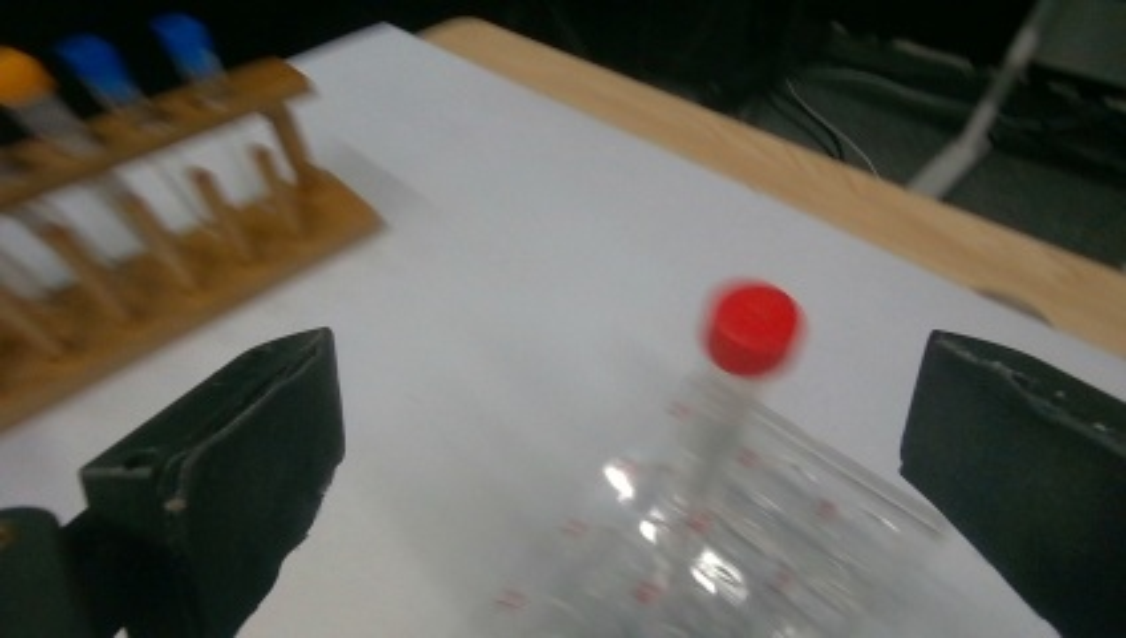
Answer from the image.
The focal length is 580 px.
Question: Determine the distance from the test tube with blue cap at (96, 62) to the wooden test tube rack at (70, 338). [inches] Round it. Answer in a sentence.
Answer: The distance separating the test tube with blue cap at (96, 62) and the wooden test tube rack at (70, 338) is roughly 5 in.

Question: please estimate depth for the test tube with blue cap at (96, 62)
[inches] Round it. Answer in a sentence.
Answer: Measured from the camera, the test tube with blue cap at (96, 62) is 10 in away.

